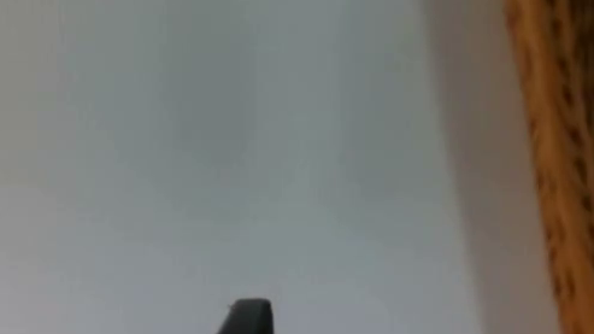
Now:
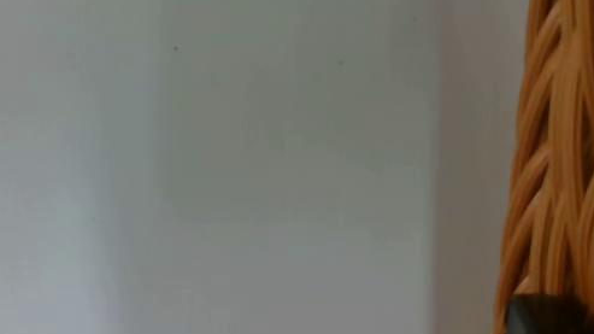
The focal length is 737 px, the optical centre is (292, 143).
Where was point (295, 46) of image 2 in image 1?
[419, 231]
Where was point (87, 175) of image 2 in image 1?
[296, 310]
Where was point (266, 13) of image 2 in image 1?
[401, 212]
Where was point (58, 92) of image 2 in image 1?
[282, 260]
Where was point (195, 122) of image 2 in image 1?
[358, 278]
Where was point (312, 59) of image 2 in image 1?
[430, 239]
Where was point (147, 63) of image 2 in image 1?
[331, 243]
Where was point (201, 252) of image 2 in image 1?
out of view
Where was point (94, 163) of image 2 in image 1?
[300, 303]
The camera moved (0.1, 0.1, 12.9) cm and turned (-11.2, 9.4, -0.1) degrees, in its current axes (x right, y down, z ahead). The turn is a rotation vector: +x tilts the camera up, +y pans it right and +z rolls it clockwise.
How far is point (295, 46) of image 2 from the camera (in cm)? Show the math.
Match in image 1: (419, 231)
Lens distortion: small
With the camera's turn undone = (419, 231) rotated by (11.2, -9.4, 0.1) degrees = (296, 86)
Disparity in y = 86 - 46 = 40 px
Pixels from centre = 86 - 143 = -57 px
Depth = (focal length * move down - pixels from centre * move ahead) / disparity = (737 * 0.1 - (-57) * 12.9) / 40 = (73.7 - (-735.3)) / 40 = 809 / 40 = 20.2 cm
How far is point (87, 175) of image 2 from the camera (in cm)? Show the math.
Match in image 1: (296, 310)
Lens distortion: small
With the camera's turn undone = (296, 310) rotated by (11.2, -9.4, 0.1) degrees = (175, 164)
Disparity in x = 175 - 87 = 88 px
Pixels from centre = 175 - 292 = -117 px
Depth = (focal length * move right - pixels from centre * move ahead) / disparity = (737 * 0.1 - (-117) * 12.9) / 88 = (73.7 - (-1509.3)) / 88 = 1583 / 88 = 18.0 cm
